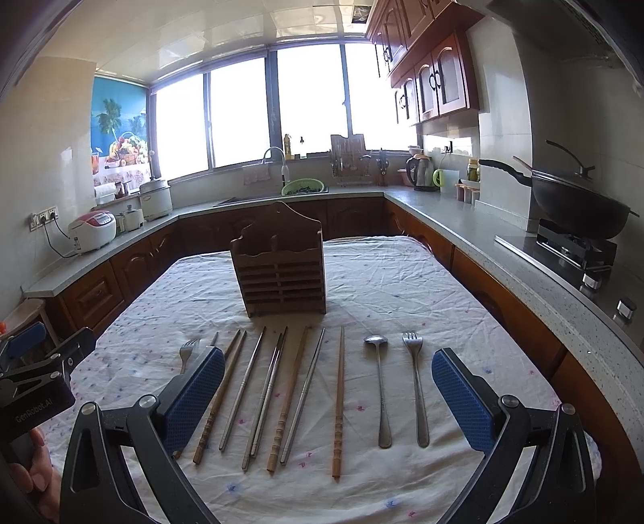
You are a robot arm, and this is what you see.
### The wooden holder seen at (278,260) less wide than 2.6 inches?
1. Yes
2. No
2. No

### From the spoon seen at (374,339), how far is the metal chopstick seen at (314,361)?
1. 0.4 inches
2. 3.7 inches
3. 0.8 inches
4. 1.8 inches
2. 3.7 inches

